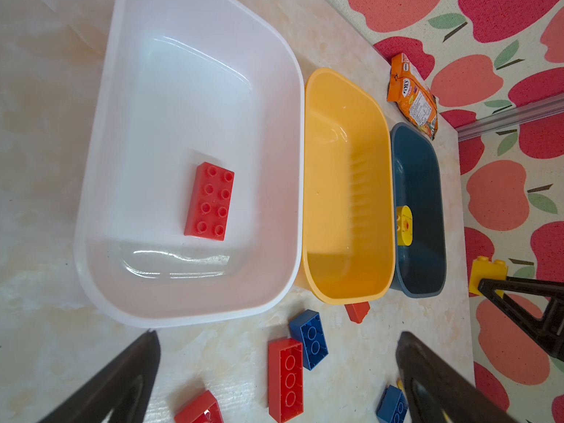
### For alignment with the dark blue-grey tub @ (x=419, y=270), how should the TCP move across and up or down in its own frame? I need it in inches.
right 10.1 in, then down 8.2 in

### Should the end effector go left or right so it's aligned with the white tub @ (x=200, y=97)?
left

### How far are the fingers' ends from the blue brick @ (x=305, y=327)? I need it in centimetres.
about 20.5 cm

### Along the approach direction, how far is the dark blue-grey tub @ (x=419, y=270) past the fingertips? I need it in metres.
about 0.274 m

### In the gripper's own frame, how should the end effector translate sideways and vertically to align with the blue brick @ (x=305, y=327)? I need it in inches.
right 1.3 in, then down 6.1 in

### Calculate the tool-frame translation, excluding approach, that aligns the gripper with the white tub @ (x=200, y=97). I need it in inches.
left 3.0 in, then up 2.6 in

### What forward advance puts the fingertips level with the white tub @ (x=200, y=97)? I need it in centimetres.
about 20.9 cm

